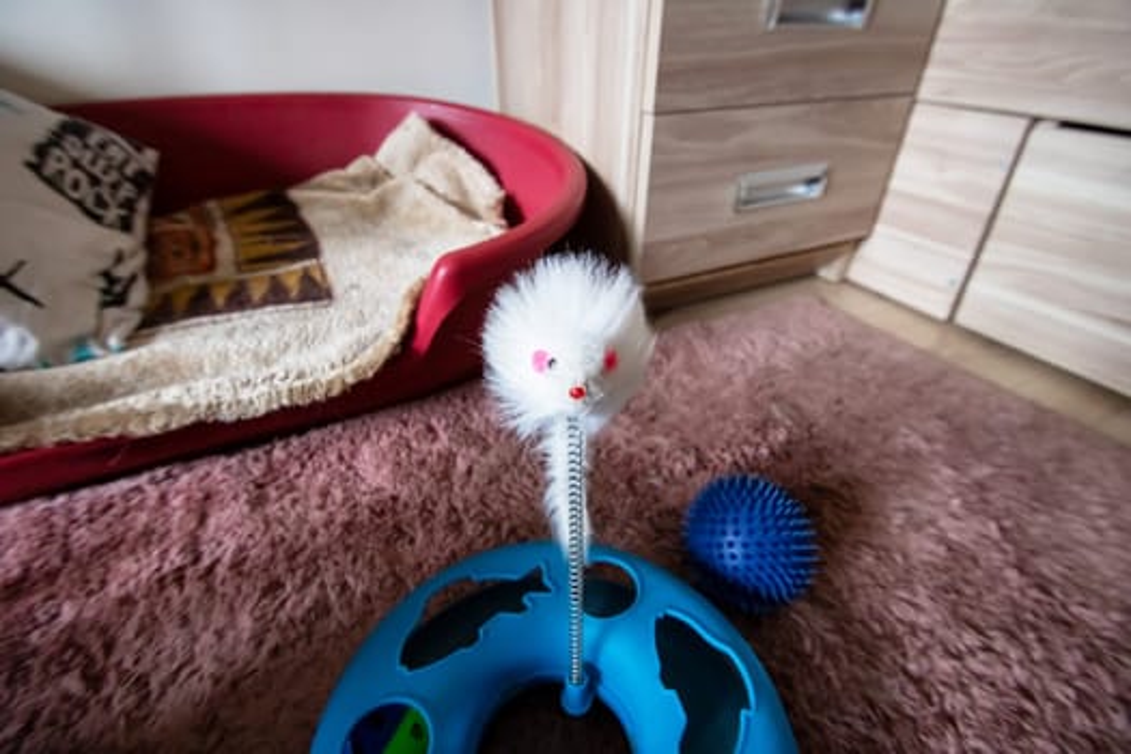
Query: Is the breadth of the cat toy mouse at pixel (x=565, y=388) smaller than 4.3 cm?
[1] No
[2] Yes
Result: [1] No
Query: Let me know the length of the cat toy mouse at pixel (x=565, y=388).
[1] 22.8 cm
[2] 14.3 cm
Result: [1] 22.8 cm
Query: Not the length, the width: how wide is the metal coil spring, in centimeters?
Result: 0.8 cm
